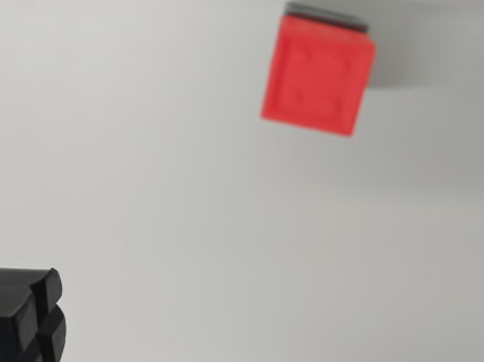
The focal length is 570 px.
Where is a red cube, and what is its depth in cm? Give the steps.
Location: (322, 61)
Edges: (272, 60), (367, 80)
Size in pixels = sqrt((367 - 272)^2 + (80 - 60)^2) = 97 px
True size ≈ 5.4 cm
Depth = focal length * true size / size in pixels = 570 * 5.4 / 97 = 31.7 cm
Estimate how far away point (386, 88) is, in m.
0.425
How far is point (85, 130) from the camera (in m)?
0.429
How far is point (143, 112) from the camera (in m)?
0.426
